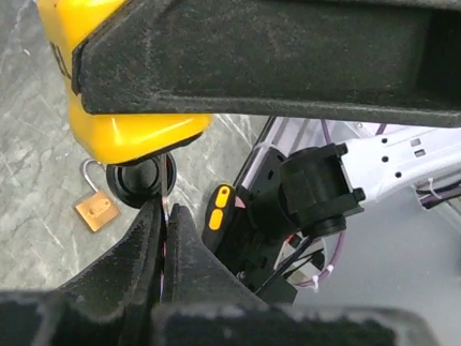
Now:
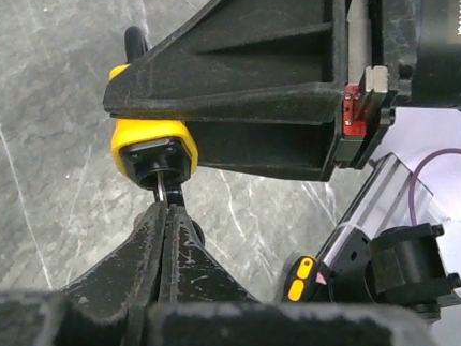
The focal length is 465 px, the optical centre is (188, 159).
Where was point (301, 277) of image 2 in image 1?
[220, 207]
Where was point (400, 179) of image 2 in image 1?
hidden
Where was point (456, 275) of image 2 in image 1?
[360, 190]
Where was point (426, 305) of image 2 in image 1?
[333, 220]
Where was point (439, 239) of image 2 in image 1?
[343, 157]
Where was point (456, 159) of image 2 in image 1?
hidden
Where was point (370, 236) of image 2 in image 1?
[285, 153]
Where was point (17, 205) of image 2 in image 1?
out of view
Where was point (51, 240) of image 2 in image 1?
out of view
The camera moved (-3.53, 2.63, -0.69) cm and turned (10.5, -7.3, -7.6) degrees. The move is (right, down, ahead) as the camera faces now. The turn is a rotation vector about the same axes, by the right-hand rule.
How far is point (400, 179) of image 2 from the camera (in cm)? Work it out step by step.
In image 1: hidden, so can't triangulate
Depth by eye: about 70.7 cm
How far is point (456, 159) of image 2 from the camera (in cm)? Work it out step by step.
In image 1: hidden, so can't triangulate
Depth by eye: about 67.5 cm
